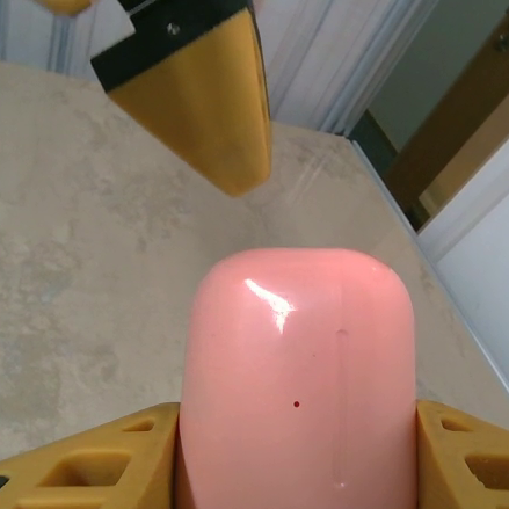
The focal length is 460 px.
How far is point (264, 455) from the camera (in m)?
0.08
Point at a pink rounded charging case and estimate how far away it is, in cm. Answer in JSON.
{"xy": [296, 450], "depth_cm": 7.6}
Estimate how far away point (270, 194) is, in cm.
60.3
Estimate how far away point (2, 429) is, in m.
0.29
